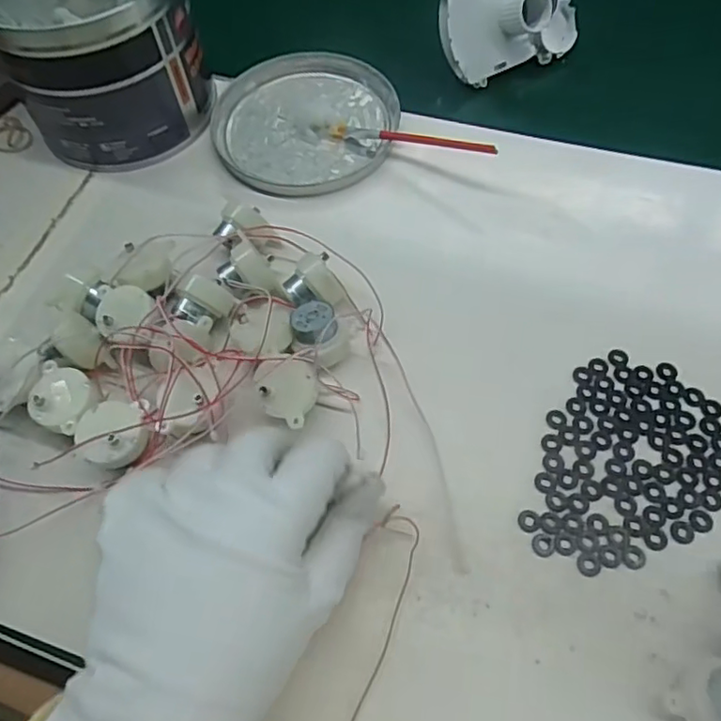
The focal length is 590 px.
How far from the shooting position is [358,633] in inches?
10.55

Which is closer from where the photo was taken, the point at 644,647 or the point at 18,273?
the point at 644,647

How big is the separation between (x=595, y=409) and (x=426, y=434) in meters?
0.09

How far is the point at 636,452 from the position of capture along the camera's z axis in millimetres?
299

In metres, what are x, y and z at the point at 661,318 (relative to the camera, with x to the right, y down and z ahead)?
(0.171, -0.024, 0.337)

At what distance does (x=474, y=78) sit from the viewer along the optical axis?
0.43 metres

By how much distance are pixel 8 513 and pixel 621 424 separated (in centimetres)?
31.2

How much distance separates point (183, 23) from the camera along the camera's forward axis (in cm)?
37.3

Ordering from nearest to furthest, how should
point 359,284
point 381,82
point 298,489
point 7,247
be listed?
1. point 298,489
2. point 359,284
3. point 7,247
4. point 381,82

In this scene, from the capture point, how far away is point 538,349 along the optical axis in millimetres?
333

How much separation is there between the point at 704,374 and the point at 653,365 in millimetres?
26

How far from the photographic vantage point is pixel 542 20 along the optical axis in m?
0.41

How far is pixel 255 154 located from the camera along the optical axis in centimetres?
41.5

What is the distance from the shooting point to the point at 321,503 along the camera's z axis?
0.24 m

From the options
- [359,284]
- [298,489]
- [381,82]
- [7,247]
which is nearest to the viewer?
[298,489]

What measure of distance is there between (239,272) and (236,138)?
0.14 meters

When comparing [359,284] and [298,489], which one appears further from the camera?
[359,284]

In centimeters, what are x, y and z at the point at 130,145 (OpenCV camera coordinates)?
(-15.4, -14.4, 39.8)

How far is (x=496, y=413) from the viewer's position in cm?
31.3

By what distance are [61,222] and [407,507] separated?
11.54 inches

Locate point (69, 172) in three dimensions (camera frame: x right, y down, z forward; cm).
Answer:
(-20.4, -13.2, 41.7)

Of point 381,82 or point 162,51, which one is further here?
point 381,82

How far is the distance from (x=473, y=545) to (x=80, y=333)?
235 mm
